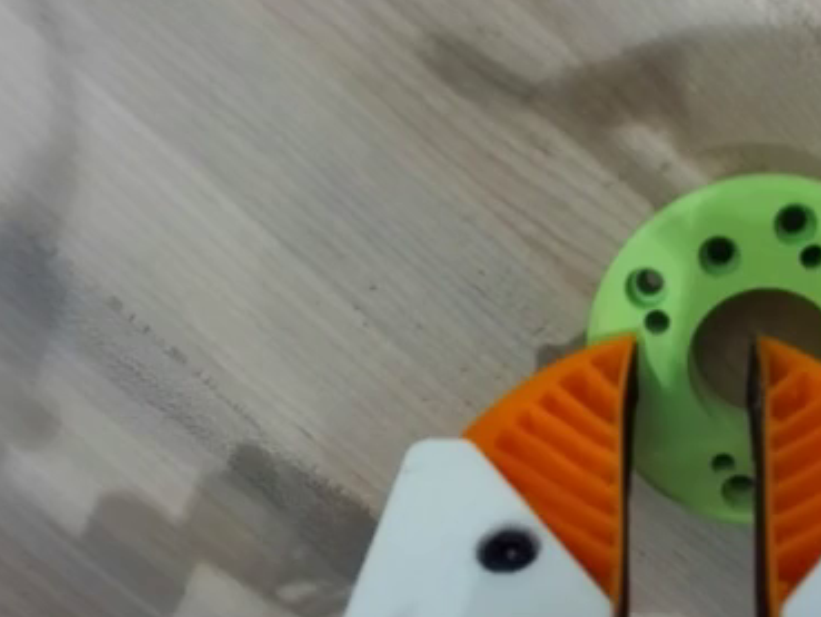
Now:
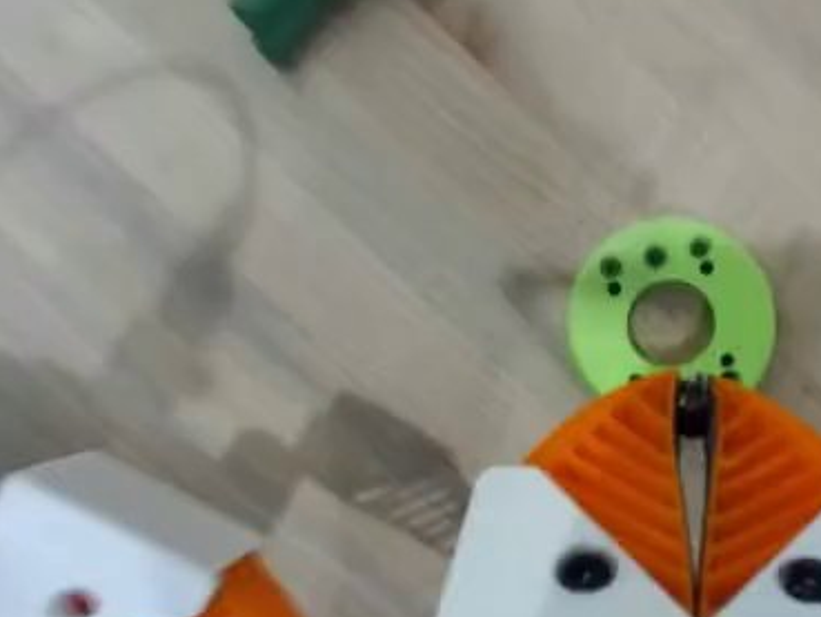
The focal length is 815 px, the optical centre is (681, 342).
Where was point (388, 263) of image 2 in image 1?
[296, 253]
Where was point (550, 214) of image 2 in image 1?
[557, 176]
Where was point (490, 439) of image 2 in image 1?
hidden
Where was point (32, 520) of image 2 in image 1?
out of view
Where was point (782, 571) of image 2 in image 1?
on the gripper
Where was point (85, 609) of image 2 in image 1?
out of view
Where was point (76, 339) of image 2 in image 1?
out of view
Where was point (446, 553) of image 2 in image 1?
out of view
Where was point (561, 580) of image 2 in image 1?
on the gripper
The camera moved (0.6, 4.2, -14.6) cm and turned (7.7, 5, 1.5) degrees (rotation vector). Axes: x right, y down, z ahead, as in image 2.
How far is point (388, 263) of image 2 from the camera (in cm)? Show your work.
In image 1: (296, 253)
Lens distortion: small
Corrected for the turn = (296, 253) rotated by (-7.7, -5, -1.5) degrees = (206, 373)
Shift in x = 206 - 388 = -182 px
Pixels from centre = 206 - 681 = -475 px
Depth = (focal length * move right - pixels from centre * move ahead) / shift = (815 * 0.6 - (-475) * (-14.6)) / (-182) = (489 - 6935) / (-182) = -6446 / (-182) = 35.4 cm
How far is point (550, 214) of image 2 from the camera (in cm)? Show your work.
In image 1: (557, 176)
Lens distortion: small
Corrected for the turn = (557, 176) rotated by (-7.7, -5, -1.5) degrees = (483, 290)
Shift in y = 290 - 214 = 76 px
Pixels from centre = 290 - 342 = -52 px
Depth = (focal length * move down - pixels from centre * move ahead) / shift = (815 * 4.2 - (-52) * (-14.6)) / 76 = (3423 - 759.2) / 76 = 2663.8 / 76 = 35.1 cm
